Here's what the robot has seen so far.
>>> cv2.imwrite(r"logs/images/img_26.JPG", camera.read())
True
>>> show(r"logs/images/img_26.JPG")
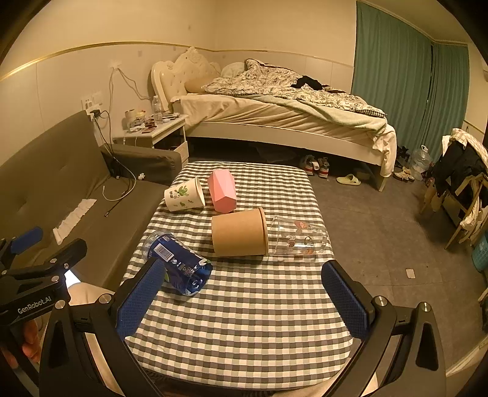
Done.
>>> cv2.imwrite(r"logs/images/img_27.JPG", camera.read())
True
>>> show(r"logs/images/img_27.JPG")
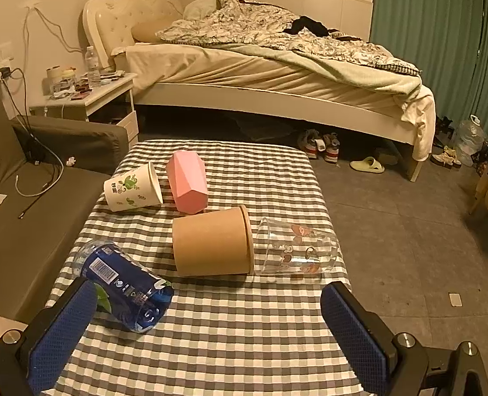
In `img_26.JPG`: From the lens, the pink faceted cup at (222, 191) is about 401 millimeters away.
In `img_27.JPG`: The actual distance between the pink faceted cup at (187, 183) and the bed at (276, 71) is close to 1129 millimeters.
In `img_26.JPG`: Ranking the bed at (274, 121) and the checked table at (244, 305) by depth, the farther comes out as the bed.
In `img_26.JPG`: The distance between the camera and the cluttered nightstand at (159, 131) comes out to 1038 millimeters.
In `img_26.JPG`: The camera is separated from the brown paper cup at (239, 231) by 293 millimeters.
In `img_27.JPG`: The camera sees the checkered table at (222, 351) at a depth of 256 millimeters.
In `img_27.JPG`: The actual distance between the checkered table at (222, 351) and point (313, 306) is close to 123 millimeters.
